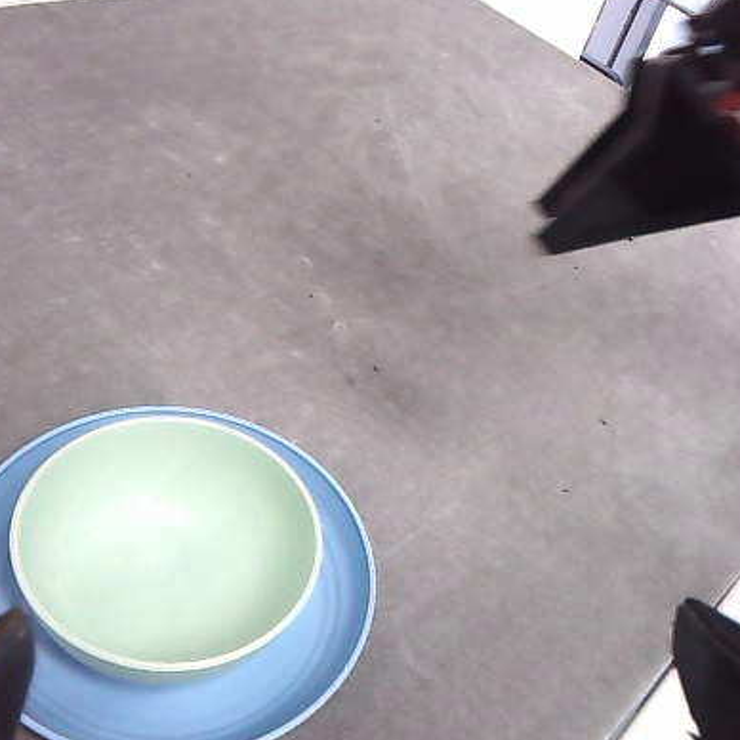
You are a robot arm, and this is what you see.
1. How much reach is still needed along the approach axis to get level with the green bowl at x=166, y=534 in m?
0.30 m
2. Which vertical adjustment, up or down in the camera picture, aims the jaws straight at the blue plate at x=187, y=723?
down
3. Do we move right or left to line up with the green bowl?
left
